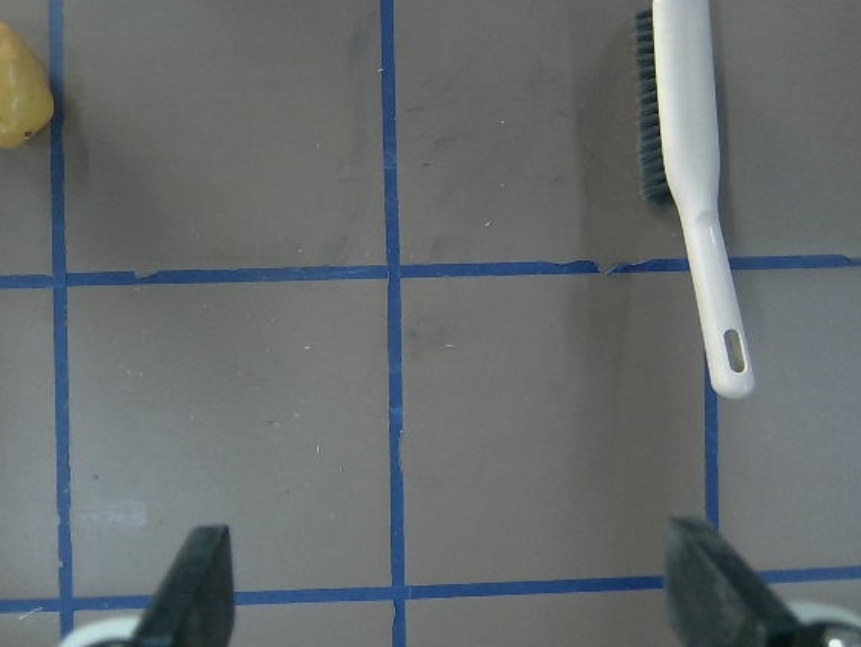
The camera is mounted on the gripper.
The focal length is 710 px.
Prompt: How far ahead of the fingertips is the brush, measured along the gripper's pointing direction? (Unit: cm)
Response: 32.4 cm.

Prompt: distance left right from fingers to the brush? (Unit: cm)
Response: Right 18.7 cm.

